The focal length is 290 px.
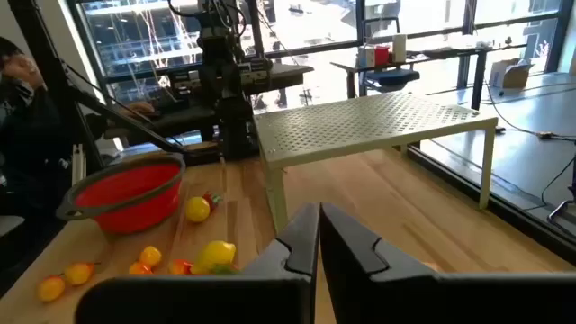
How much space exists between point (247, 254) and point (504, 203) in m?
0.394

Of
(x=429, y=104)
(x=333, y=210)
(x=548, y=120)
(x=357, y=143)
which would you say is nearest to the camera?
(x=333, y=210)

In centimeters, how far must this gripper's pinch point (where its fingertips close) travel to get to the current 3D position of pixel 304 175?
52.7

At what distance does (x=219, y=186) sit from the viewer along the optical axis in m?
0.637

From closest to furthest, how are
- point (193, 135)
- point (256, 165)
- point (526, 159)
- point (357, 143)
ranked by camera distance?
point (357, 143), point (256, 165), point (193, 135), point (526, 159)

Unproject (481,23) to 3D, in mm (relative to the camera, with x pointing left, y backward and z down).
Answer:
(-2467, -3786, -1812)

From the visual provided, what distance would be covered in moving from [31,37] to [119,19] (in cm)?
329.0

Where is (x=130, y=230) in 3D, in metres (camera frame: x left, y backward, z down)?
(0.275, -0.488, 0.116)

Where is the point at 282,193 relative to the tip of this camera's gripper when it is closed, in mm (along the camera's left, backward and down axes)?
(26, -274, 22)

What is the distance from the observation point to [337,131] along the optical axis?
16.60 inches

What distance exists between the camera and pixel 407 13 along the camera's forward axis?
3569 mm

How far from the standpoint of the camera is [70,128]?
656 mm

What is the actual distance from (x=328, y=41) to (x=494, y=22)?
227.1cm

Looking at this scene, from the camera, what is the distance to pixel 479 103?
3068 millimetres

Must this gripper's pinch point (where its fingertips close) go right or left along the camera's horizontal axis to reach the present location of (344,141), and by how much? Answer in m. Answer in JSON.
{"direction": "right", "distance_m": 0.056}

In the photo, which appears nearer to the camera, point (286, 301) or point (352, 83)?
point (286, 301)

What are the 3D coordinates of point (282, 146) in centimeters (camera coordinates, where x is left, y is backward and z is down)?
(1.6, -39.6, -2.1)

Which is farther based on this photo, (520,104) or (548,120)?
(520,104)

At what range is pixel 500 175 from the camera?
2.068m

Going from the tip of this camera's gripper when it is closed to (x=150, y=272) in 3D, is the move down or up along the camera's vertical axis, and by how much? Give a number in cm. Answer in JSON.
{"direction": "down", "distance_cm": 13.3}

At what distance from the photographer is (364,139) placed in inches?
15.10

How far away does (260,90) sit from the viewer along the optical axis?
1100 mm

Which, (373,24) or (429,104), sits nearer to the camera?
(429,104)

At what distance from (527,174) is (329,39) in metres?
2.514

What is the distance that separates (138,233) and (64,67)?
408 millimetres

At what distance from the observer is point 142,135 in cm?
70.3

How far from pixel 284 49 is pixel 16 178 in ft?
10.380
